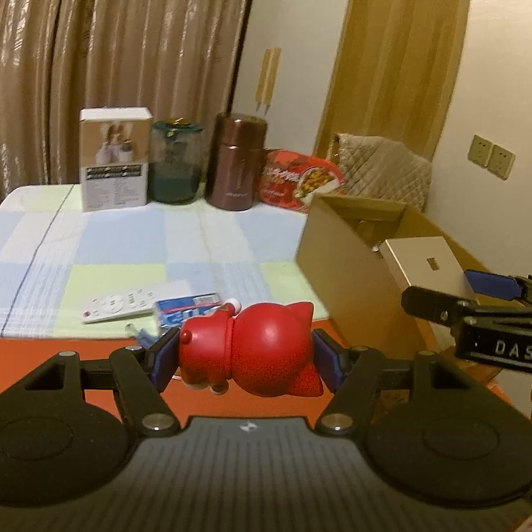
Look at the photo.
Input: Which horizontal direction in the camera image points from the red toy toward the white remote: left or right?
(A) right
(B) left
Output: (B)
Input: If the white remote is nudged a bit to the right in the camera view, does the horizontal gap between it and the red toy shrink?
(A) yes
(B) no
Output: (A)
